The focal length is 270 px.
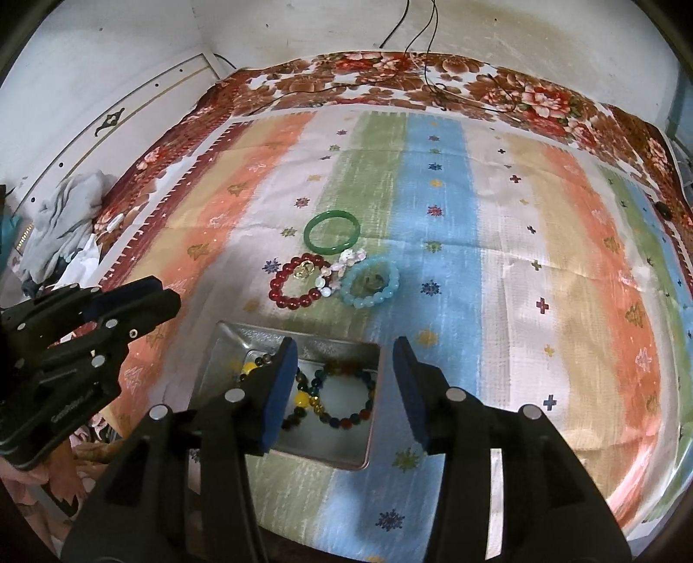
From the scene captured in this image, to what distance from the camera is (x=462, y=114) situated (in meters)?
0.515

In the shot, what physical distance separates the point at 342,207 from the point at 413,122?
313 mm

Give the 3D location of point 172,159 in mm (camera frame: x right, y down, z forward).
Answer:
(-474, -329, 557)

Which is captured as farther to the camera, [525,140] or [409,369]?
[525,140]

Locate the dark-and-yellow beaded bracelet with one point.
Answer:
(298, 403)

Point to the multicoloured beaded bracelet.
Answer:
(346, 415)

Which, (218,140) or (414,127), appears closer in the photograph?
(414,127)

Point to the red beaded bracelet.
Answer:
(298, 281)

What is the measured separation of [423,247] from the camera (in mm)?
309

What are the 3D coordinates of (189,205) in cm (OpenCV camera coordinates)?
(-29.4, -13.9, 42.2)

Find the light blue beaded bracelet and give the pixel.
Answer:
[370,281]

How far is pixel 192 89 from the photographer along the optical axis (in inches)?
30.32

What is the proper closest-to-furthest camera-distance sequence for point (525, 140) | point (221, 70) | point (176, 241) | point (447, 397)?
point (447, 397), point (176, 241), point (525, 140), point (221, 70)

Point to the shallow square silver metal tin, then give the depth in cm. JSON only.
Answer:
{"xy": [225, 346], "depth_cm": 21.9}

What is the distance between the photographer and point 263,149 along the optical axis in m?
0.490

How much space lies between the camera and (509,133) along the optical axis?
46.1 cm

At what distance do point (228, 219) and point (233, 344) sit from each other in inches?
9.03

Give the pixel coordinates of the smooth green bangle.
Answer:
[333,232]

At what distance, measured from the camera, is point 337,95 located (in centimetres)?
62.7

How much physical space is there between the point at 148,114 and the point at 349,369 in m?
1.098

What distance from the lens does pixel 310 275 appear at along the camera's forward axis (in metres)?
0.307

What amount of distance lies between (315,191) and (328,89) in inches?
20.48

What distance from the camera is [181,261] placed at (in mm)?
342
